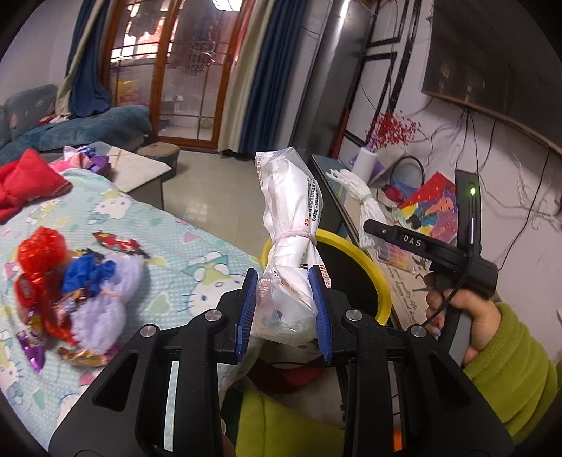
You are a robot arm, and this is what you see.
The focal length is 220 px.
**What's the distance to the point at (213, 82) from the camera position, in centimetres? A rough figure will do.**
Close to 183 centimetres.

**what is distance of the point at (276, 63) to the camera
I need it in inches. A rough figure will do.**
Around 59 inches.

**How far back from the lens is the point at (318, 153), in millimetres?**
Maybe 1806 millimetres.

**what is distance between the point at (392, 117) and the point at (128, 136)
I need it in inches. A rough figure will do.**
79 inches or so.

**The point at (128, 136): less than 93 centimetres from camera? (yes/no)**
No.

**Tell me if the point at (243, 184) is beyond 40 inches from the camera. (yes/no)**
Yes.

